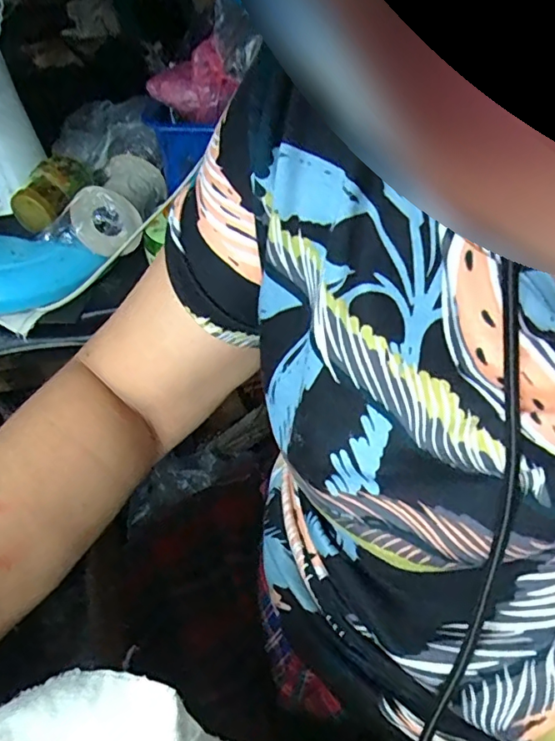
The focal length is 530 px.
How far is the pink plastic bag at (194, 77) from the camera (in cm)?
65.8
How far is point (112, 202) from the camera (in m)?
0.633
